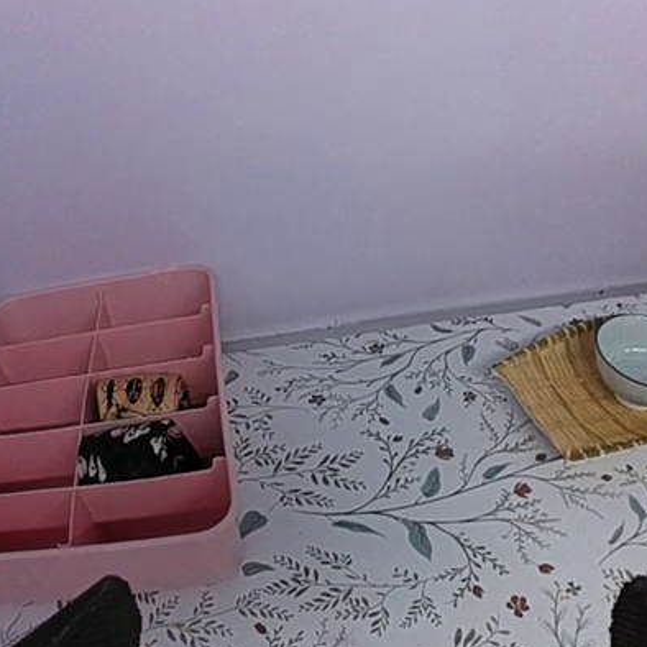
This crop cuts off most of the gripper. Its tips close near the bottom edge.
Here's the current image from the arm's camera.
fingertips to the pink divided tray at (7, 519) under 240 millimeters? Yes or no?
no
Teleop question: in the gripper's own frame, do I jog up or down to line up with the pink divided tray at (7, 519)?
down
